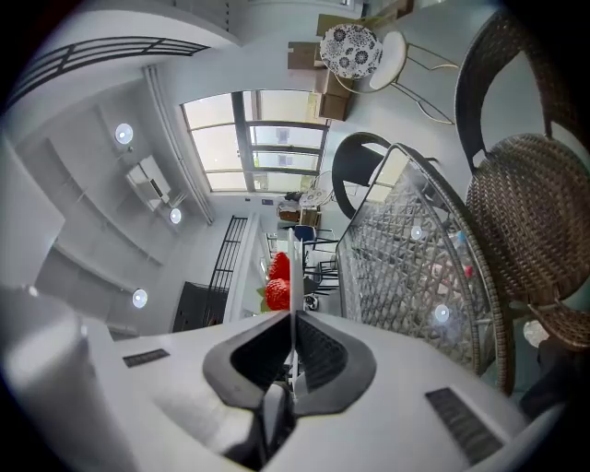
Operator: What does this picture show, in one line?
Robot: A sideways wrist-camera view of a gripper next to a red object, in a room with wicker chairs and a glass-topped table.
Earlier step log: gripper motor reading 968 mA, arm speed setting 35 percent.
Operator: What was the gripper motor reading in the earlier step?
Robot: 968 mA
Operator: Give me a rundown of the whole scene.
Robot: Fisheye view, turned sideways, of a bright room with white walls, large windows and ceiling lights. A glass-topped woven table with dark wicker chairs fills the right side, with cardboard boxes stacked near the wall. The gripper is at the bottom centre, with a bumpy red object with a bit of green right by its jaws.
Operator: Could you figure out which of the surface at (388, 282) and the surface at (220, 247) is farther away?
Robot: Probably the surface at (220, 247).
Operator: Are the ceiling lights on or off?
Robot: The ceiling lights are on.
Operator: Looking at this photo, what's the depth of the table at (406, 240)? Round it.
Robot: Roughly 0.3 m.
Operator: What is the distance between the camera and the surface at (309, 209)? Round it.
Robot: Approximately 3.8 m.
